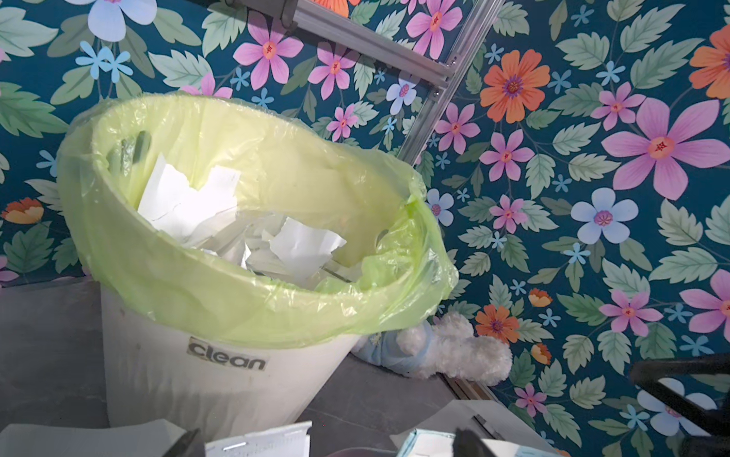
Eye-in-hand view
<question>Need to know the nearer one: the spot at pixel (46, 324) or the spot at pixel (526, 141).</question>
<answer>Between the spot at pixel (46, 324) and the spot at pixel (526, 141), the one closer to the camera is the spot at pixel (46, 324).</answer>
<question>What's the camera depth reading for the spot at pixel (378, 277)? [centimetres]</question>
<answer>The camera is separated from the spot at pixel (378, 277) by 23.1 cm.</answer>
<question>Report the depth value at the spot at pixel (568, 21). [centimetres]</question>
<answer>The range from the camera to the spot at pixel (568, 21) is 64.6 cm.</answer>
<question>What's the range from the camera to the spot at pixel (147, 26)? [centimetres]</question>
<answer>Looking through the camera, the spot at pixel (147, 26) is about 37.5 cm away.</answer>
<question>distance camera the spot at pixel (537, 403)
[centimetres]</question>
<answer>The camera depth at the spot at pixel (537, 403) is 71.4 cm.</answer>
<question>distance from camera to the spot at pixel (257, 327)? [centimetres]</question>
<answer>Seen from the camera, the spot at pixel (257, 327) lies at a depth of 19.1 cm.</answer>
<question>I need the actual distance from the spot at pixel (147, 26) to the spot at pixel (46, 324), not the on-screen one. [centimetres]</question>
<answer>The direct distance between the spot at pixel (147, 26) and the spot at pixel (46, 324) works out to 35.3 cm.</answer>
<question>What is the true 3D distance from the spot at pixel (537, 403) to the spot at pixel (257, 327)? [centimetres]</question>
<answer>The 3D distance between the spot at pixel (537, 403) and the spot at pixel (257, 327) comes to 72.0 cm.</answer>
